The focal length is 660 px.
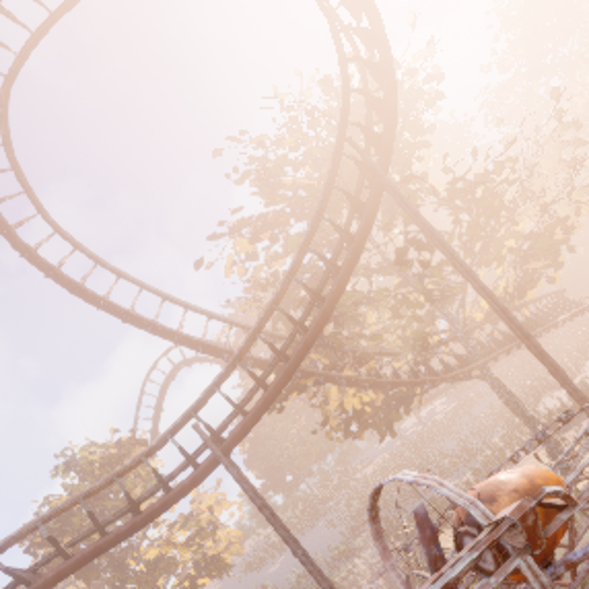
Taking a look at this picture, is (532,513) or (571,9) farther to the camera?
(571,9)

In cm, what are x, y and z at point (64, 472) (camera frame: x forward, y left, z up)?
(3540, 1188, -959)

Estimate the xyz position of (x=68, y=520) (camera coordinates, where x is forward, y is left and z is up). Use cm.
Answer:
(3383, 1136, -1166)

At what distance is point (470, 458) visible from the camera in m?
44.2

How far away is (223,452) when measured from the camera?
54.2ft

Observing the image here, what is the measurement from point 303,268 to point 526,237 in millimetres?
9513

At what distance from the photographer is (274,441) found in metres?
67.1

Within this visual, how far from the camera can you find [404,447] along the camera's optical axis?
70.5 meters

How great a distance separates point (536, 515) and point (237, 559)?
75449 millimetres

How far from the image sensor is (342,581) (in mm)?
38171

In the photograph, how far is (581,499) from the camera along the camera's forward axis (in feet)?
6.16

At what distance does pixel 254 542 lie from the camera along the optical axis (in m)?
74.3

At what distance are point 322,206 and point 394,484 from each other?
1507 inches

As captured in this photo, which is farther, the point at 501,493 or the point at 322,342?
the point at 322,342

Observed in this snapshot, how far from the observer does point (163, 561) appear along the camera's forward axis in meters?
32.8

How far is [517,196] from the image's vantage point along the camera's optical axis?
2669cm

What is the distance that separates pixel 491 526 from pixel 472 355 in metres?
27.1

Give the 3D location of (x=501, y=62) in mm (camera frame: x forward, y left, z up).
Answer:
(57672, -17430, 18466)

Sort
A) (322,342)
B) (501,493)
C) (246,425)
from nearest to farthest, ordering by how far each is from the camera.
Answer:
(501,493)
(246,425)
(322,342)

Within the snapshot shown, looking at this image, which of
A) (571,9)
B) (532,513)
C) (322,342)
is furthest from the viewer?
(571,9)

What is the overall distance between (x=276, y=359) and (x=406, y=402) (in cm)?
1240

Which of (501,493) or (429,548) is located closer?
(429,548)

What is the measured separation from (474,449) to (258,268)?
26.1m
